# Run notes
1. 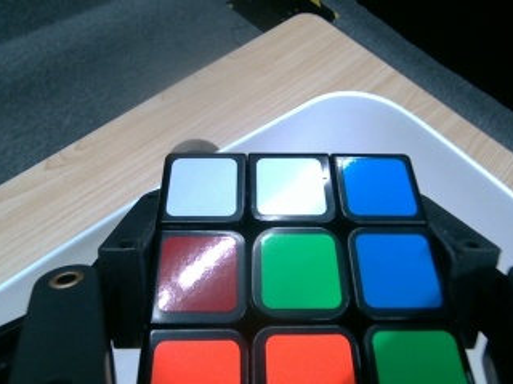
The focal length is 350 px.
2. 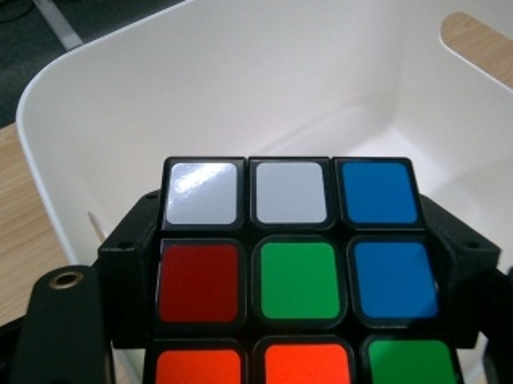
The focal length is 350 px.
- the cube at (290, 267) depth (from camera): 3.0 in
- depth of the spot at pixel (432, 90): 10.6 in
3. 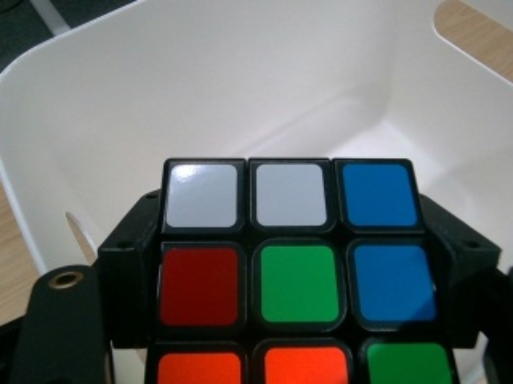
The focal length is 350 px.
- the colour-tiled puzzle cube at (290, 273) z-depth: 3.0 in
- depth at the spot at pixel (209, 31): 7.6 in
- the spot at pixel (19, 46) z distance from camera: 51.0 in
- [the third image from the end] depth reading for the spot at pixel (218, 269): 3.0 in
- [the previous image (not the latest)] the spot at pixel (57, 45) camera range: 53.0 in
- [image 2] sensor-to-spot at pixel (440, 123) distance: 10.9 in
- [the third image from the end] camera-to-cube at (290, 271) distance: 3.0 in
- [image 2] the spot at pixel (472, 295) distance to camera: 2.8 in
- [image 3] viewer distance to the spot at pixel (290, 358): 2.6 in
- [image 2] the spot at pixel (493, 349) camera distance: 2.7 in
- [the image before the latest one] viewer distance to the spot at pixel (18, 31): 54.6 in
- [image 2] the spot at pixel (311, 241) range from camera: 3.1 in
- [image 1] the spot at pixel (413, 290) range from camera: 2.9 in
